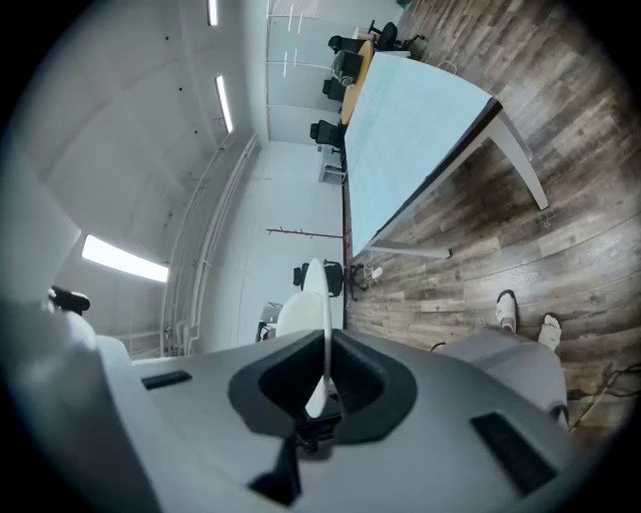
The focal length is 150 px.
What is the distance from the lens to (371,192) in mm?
649

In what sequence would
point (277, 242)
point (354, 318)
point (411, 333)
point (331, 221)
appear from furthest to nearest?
point (331, 221)
point (277, 242)
point (354, 318)
point (411, 333)

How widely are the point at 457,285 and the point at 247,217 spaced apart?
11.775 ft

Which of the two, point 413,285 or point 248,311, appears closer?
point 413,285

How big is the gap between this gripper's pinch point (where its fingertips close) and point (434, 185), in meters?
0.46

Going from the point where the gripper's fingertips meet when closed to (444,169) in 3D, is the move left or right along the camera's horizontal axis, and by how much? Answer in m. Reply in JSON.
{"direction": "right", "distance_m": 0.297}

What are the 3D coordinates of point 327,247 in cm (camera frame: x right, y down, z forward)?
(4.6, -15.3, 317.1)

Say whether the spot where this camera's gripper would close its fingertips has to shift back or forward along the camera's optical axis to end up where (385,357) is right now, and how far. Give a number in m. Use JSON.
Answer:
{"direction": "back", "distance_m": 0.045}

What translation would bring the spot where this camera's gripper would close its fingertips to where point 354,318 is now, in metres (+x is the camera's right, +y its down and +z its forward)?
(0.513, 1.039, 2.371)

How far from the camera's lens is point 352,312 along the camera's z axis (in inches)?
102.31

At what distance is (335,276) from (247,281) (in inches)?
67.63

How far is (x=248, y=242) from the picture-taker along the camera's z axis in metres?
2.93

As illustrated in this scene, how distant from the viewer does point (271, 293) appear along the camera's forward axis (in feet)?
9.06

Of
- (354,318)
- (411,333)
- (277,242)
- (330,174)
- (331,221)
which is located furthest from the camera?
(330,174)

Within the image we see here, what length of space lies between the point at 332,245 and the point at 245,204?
2192 mm

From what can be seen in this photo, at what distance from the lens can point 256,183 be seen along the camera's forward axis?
131.33 inches

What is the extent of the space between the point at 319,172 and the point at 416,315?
3.66 meters

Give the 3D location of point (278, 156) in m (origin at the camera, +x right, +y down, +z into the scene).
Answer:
(-1.272, -2.731, 3.651)

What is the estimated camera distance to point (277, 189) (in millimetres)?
3371

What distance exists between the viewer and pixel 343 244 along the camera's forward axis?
327.2 cm

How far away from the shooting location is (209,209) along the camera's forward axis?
8.893ft

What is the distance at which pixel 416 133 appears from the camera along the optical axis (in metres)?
0.34

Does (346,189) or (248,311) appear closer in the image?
(248,311)

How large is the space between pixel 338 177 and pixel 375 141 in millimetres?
3504

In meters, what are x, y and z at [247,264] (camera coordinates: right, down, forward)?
(-1.539, 0.176, 2.818)

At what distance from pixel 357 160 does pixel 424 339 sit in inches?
57.60

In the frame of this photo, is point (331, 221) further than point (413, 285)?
Yes
